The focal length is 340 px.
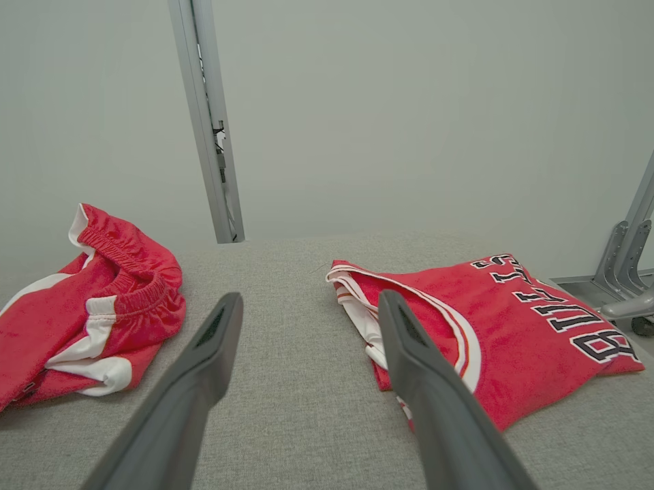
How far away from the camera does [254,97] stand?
2.064 ft

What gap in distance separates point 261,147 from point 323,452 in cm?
58.9

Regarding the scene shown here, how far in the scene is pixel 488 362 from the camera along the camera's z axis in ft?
0.760

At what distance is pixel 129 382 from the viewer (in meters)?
0.219

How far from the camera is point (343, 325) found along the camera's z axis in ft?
0.957

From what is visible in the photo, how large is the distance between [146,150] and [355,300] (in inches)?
21.70

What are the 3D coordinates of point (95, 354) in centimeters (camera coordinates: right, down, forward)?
(-16.1, 7.6, 22.0)

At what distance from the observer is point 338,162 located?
71.0 cm

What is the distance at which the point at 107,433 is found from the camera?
19.9 cm

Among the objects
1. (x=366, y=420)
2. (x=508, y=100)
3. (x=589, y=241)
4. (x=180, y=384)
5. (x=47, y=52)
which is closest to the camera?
(x=180, y=384)

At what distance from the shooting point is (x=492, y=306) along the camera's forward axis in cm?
28.0

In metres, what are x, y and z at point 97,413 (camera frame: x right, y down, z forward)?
(-0.153, 0.113, 0.210)

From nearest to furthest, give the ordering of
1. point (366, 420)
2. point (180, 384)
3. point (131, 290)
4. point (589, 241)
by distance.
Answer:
1. point (180, 384)
2. point (366, 420)
3. point (131, 290)
4. point (589, 241)

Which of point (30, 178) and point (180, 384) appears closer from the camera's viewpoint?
point (180, 384)

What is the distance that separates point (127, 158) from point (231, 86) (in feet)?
0.812

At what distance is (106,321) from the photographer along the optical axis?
0.223 metres

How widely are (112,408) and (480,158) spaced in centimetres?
77.3

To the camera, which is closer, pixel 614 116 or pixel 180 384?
pixel 180 384

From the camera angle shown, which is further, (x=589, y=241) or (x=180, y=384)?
(x=589, y=241)

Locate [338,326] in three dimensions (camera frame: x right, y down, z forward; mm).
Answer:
(9, 71, 291)

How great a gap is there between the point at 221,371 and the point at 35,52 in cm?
74.3

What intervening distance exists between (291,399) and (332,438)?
0.038 m

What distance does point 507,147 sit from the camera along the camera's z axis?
0.744 m
